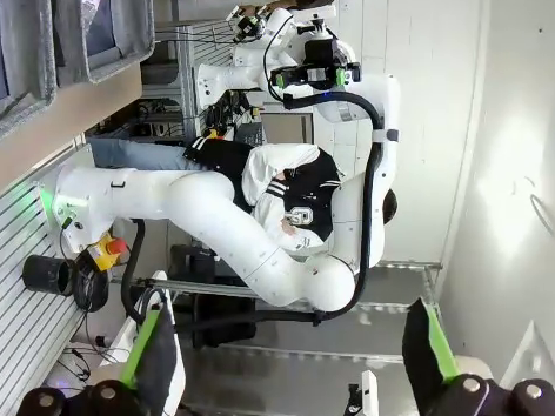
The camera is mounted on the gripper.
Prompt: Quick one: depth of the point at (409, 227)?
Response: 4.10 meters

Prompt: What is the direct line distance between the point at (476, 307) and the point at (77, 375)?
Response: 3.25 meters

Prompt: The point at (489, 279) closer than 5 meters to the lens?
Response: Yes

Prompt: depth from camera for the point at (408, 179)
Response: 3.84 meters

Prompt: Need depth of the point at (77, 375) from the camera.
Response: 0.99 meters

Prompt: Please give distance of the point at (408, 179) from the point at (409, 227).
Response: 0.54 meters

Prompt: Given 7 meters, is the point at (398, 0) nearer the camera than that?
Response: Yes

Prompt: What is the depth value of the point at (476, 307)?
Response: 3.31 meters

